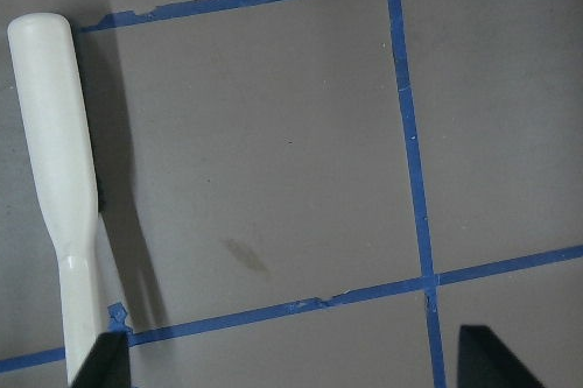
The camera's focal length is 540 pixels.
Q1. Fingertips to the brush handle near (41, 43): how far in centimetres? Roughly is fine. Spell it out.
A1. twenty-six centimetres

